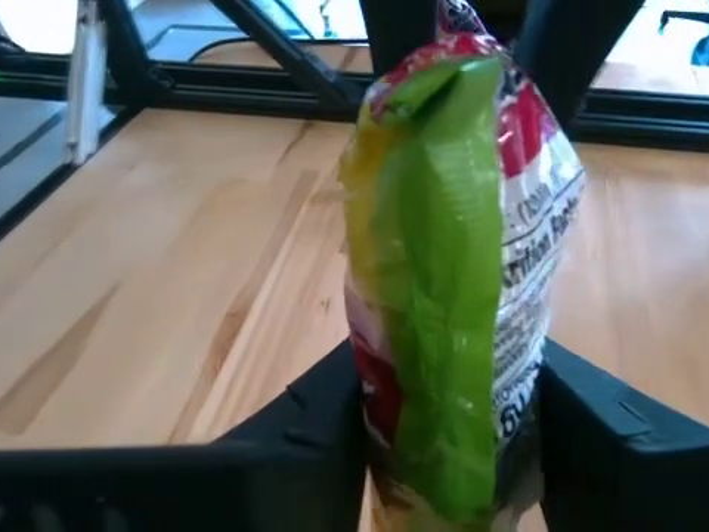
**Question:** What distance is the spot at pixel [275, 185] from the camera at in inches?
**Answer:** roughly 17.2 in

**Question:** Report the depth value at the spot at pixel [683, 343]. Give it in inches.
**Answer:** roughly 11.2 in

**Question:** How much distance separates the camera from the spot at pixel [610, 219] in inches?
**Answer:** roughly 14.5 in

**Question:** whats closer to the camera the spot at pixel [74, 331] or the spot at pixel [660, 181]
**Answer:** the spot at pixel [74, 331]

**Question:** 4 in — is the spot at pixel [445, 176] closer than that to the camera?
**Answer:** yes

